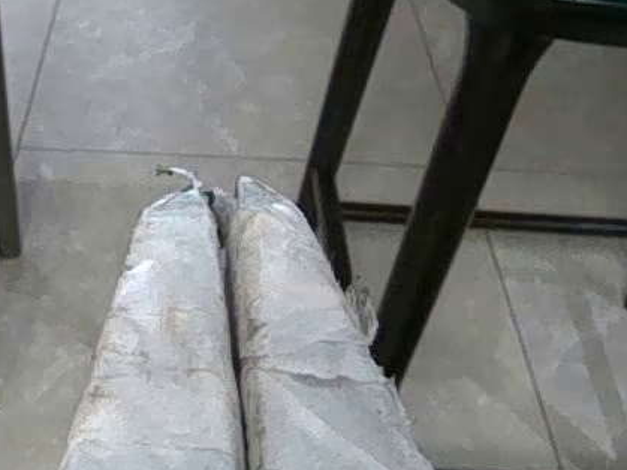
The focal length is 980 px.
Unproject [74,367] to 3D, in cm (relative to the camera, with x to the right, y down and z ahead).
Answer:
(-25.4, 14.2, 101.4)

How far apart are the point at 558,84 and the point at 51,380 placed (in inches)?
36.43

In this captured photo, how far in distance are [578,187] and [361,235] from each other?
12.42 inches

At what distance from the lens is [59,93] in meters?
1.427

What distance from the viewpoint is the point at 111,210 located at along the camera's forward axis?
1226 mm

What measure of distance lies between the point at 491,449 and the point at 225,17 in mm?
925

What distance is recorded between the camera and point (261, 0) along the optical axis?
1.699 metres

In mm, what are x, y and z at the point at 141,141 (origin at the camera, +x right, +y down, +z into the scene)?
(-240, -130, 1352)

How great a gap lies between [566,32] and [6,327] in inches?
27.99

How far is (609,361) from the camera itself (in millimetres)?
1116

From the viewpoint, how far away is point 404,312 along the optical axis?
27.42 inches

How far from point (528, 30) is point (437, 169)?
0.118 meters

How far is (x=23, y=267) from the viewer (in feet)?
3.690

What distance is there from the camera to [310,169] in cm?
102.7

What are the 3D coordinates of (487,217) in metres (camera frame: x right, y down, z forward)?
(0.182, -0.017, 1.112)

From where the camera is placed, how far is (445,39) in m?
1.651

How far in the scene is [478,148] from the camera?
2.057ft
